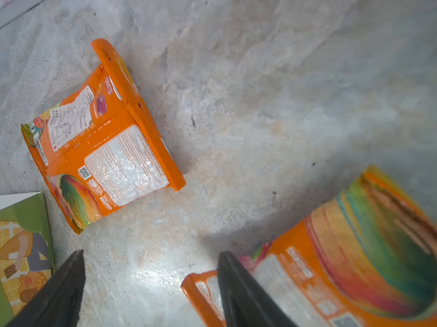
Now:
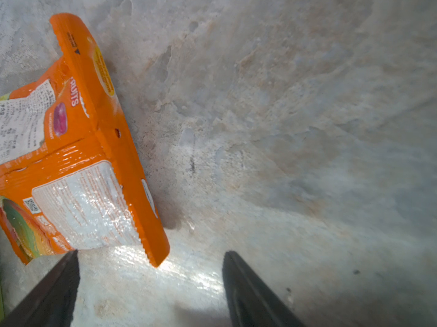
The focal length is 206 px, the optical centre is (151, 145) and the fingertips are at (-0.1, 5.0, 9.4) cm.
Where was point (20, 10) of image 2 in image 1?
[62, 47]
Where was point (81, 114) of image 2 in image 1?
[115, 98]
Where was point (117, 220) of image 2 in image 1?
[146, 168]
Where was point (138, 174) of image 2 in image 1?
[157, 134]
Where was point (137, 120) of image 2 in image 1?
[151, 101]
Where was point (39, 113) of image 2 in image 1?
[83, 109]
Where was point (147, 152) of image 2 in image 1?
[160, 121]
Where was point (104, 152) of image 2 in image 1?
[133, 118]
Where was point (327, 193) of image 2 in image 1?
[282, 115]
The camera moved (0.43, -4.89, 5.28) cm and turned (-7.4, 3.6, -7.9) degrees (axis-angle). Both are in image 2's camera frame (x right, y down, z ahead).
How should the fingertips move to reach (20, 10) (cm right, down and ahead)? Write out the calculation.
In image 1: (62, 47)
Lens distortion: small
Corrected for the turn = (62, 47) rotated by (7.4, -3.6, 7.9) degrees = (56, -5)
Disparity in x = 56 - 20 = 36 px
Pixels from centre = 56 - 151 = -95 px
Depth = (focal length * move right - pixels from centre * move ahead) / disparity = (206 * 0.43 - (-95) * 5.28) / 36 = (88.58 - (-501.6)) / 36 = 590.18 / 36 = 16.4 cm
Right of the camera ~ -10.4 cm
Down from the camera ~ -10.2 cm
From the fingertips = (right, down, depth) - fingertips = (-10.4, -10.2, 16.4) - (-0.1, 5.0, 9.4) = (-10.3, -15.2, 7.0) cm
Between the fingers? no
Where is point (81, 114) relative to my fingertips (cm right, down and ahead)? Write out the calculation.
In image 1: (115, 98)
Lens distortion: small
Corrected for the turn = (115, 98) rotated by (7.4, -3.6, 7.9) degrees = (109, 63)
Disparity in y = 63 - 114 = -51 px
Pixels from centre = 63 - 145 = -82 px
Depth = (focal length * move down - pixels from centre * move ahead) / disparity = (206 * (-4.89) - (-82) * 5.28) / (-51) = (-1007.34 - (-432.96)) / (-51) = -574.38 / (-51) = 11.3 cm
Right of the camera = (x - centre x) * depth / focal length = (81 - 151) * 11.3 / 206 = -3.8 cm
Down from the camera = (y - centre y) * depth / focal length = (114 - 145) * 11.3 / 206 = -1.7 cm
From the fingertips = (right, down, depth) - fingertips = (-3.8, -1.7, 11.3) - (-0.1, 5.0, 9.4) = (-3.7, -6.7, 1.9) cm
Between the fingers? no
